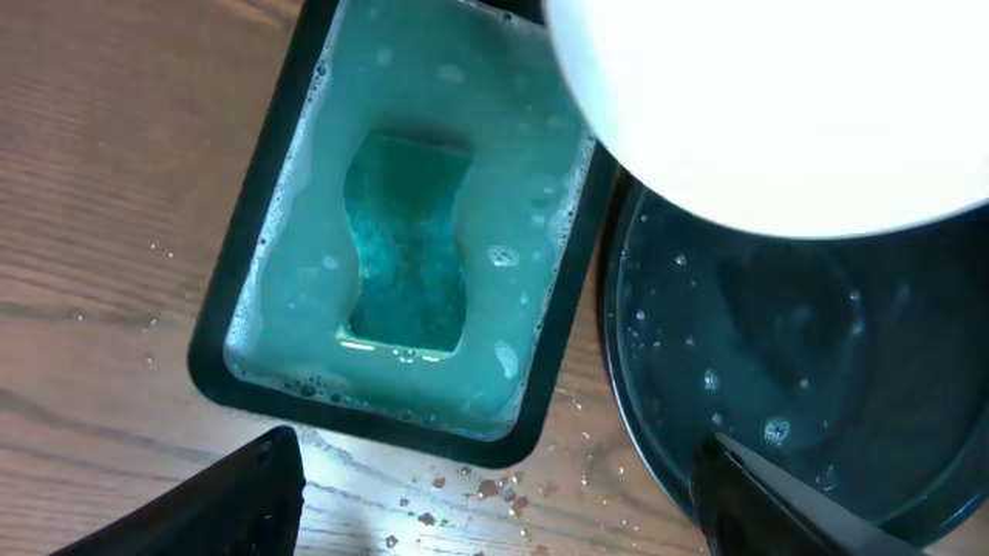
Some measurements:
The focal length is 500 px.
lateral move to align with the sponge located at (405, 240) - left by 2.1in
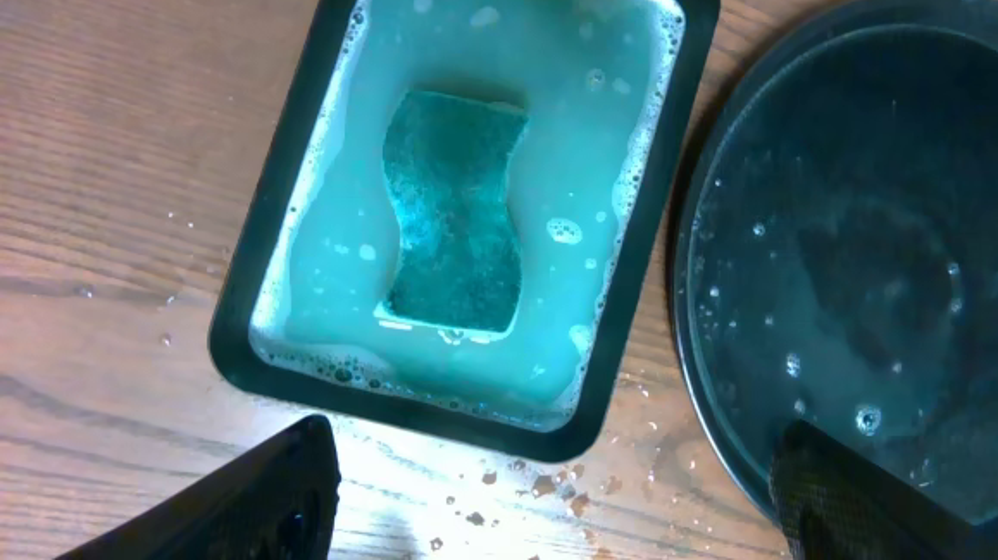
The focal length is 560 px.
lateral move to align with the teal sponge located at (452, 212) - left by 2.1in
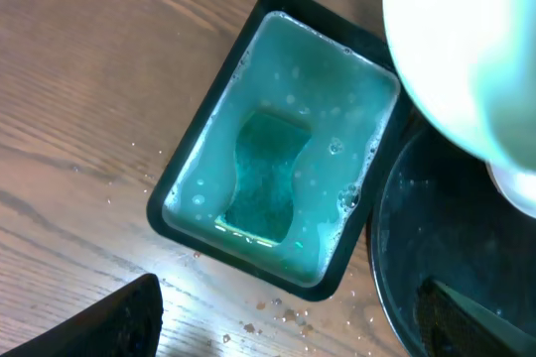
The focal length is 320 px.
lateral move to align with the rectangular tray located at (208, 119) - left by 3.2in
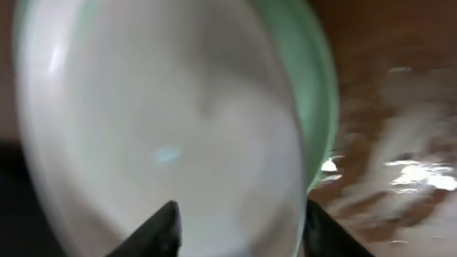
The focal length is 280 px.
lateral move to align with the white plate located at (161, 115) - left by 2.0in
